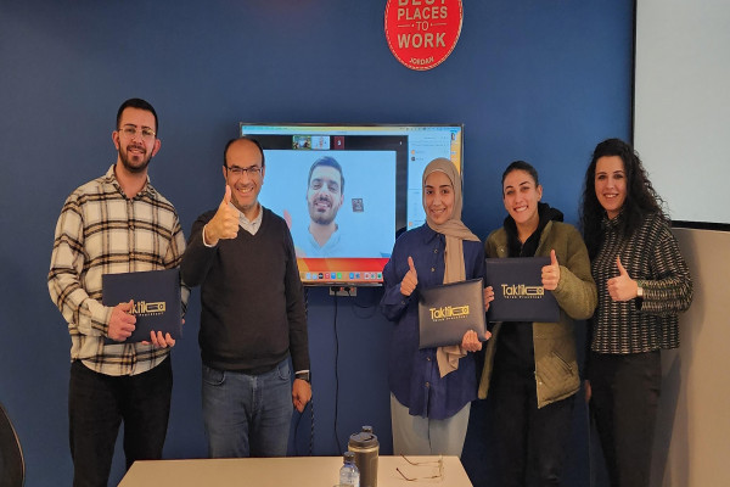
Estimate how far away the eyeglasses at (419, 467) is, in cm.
160.4
